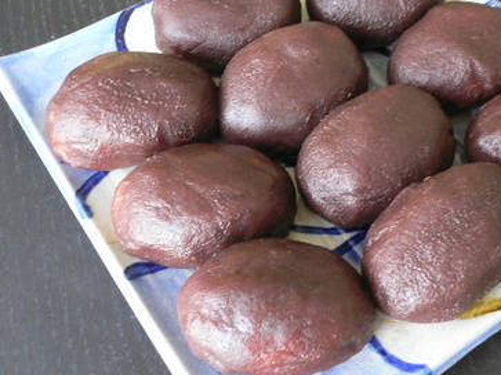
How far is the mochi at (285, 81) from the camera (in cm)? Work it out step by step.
Endpoints: (219, 86), (367, 86)
Real size ≈ 6.1 cm
Size in pixels = 367 - 219 = 148 px
Focal length ≈ 700 px
Distance = focal length · real size / size in pixels = 700 · 6.1 / 148 = 28.9 cm
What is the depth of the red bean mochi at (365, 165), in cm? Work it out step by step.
Endpoints: (306, 202), (439, 104)
Real size ≈ 6.4 cm
Size in pixels = √((439 - 306)² + (202 - 104)²) = 165 px
Distance = focal length · real size / size in pixels = 700 · 6.4 / 165 = 27.2 cm
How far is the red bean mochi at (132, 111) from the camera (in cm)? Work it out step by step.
Endpoints: (47, 137), (212, 79)
Real size ≈ 7.0 cm
Size in pixels = √((212 - 47)² + (137 - 79)²) = 175 px
Distance = focal length · real size / size in pixels = 700 · 7.0 / 175 = 28.0 cm
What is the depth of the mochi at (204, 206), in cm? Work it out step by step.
Endpoints: (115, 233), (286, 171)
Real size ≈ 6.8 cm
Size in pixels = √((286 - 115)² + (233 - 171)²) = 182 px
Distance = focal length · real size / size in pixels = 700 · 6.8 / 182 = 26.2 cm
